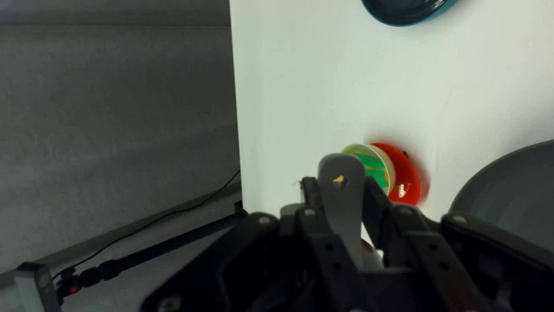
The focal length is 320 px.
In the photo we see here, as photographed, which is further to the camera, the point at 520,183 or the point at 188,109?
the point at 188,109

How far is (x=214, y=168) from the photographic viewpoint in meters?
1.40

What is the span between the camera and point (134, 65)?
1.09 metres

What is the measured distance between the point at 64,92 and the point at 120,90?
0.526 ft

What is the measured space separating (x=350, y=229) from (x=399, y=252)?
0.155ft

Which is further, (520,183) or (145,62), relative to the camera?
(145,62)

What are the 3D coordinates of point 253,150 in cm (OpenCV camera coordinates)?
(-5.1, -1.3, 66.2)

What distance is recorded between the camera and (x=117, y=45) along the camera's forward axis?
1041 millimetres

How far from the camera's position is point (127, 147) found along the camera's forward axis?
115.3 cm

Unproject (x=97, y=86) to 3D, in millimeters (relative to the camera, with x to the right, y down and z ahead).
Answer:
(-593, -230, 1040)

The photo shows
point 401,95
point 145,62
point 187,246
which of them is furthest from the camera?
point 187,246

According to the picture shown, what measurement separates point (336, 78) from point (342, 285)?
394 millimetres

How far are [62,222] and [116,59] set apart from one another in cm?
58.4

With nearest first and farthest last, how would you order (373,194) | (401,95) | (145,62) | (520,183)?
(373,194) → (520,183) → (401,95) → (145,62)

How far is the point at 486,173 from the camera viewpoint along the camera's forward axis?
309 millimetres

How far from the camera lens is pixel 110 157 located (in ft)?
3.69

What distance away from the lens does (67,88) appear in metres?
0.99

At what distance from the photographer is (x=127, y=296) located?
1315 mm

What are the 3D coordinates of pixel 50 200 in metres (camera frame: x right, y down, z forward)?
(-0.752, 0.143, 1.049)

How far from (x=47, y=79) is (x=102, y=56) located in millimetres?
170

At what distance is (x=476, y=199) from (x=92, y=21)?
1.11 meters

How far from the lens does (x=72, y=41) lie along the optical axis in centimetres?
96.5
